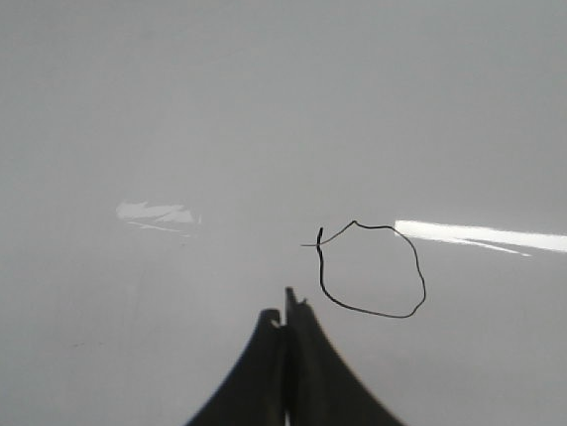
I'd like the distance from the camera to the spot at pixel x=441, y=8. roughly 412 millimetres
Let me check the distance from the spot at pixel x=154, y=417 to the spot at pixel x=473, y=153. roughly 353 millimetres
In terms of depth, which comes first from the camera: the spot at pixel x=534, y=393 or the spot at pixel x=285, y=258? the spot at pixel x=534, y=393
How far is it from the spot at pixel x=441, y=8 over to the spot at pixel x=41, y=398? roughly 509 millimetres
